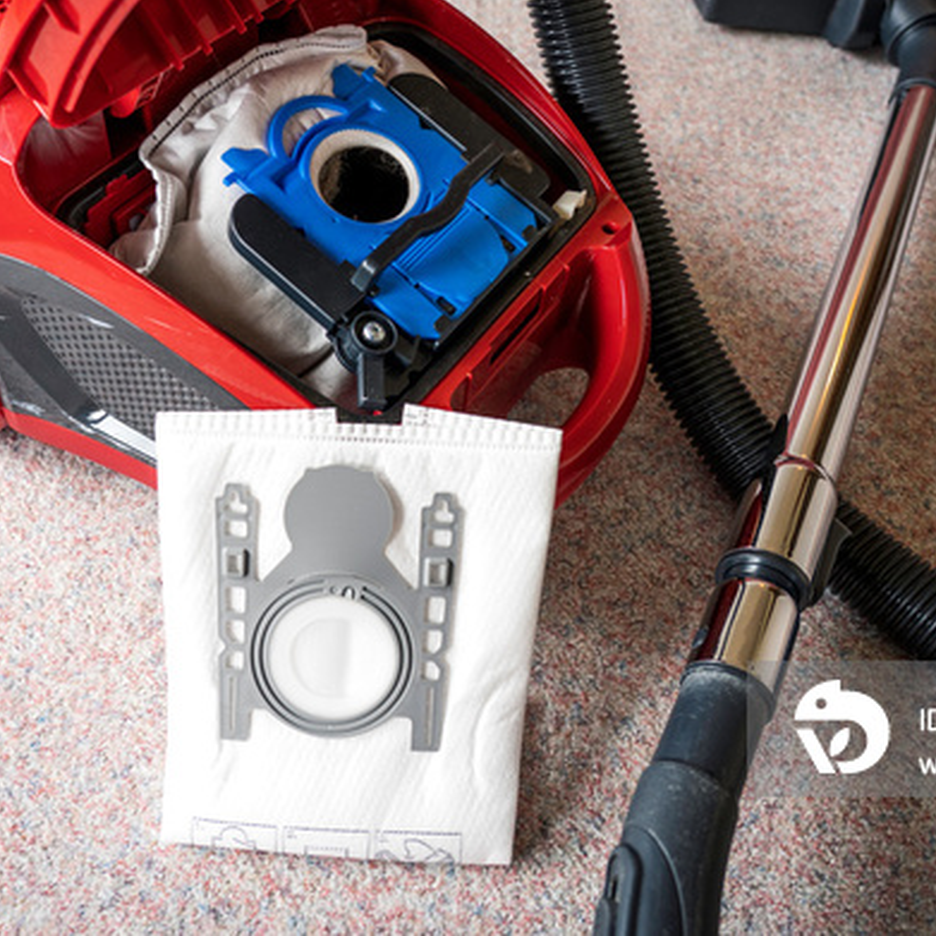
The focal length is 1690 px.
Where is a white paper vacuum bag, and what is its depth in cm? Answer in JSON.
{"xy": [350, 628], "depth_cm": 101.2}
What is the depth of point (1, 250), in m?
1.014
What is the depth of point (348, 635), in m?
1.013
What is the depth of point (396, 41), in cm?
118.0
